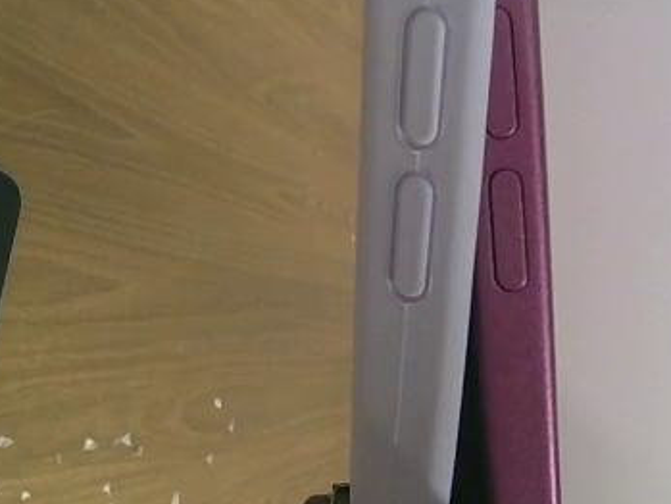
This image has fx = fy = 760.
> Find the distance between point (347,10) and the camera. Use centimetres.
59.8
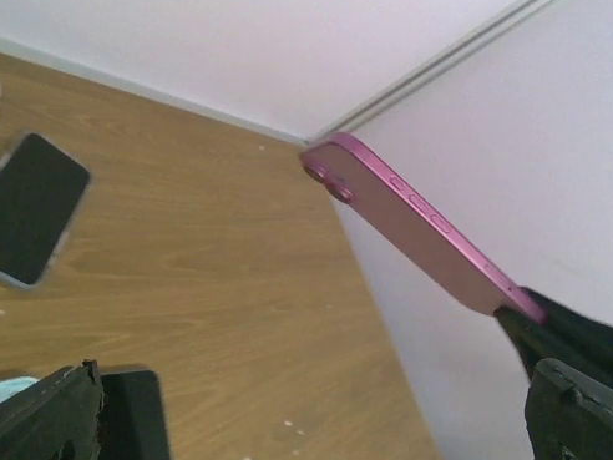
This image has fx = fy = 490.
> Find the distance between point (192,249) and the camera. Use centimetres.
56.3
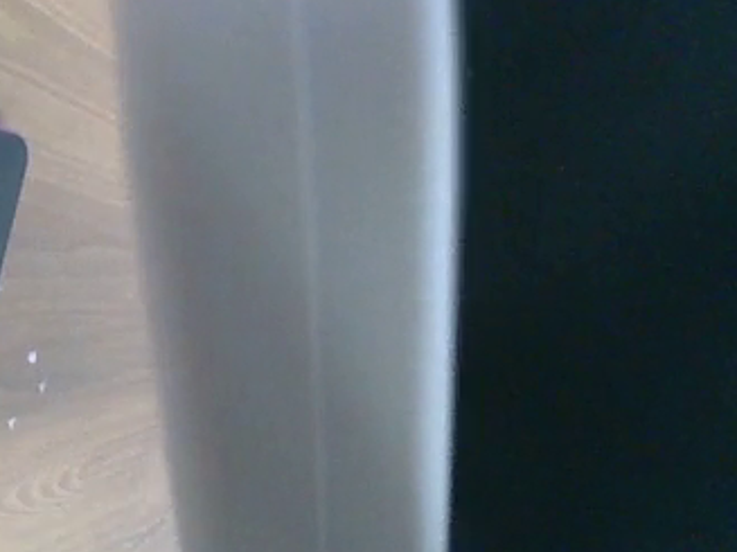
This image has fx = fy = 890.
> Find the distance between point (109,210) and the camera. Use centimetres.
43.9
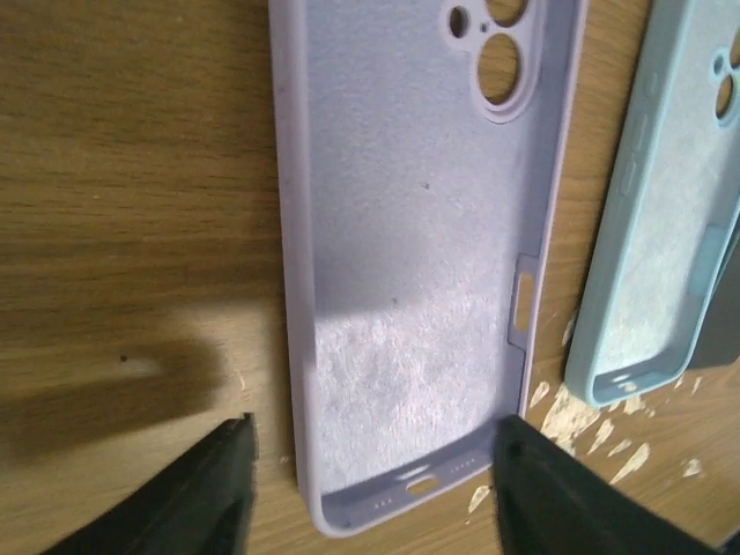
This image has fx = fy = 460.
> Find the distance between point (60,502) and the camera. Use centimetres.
9.3
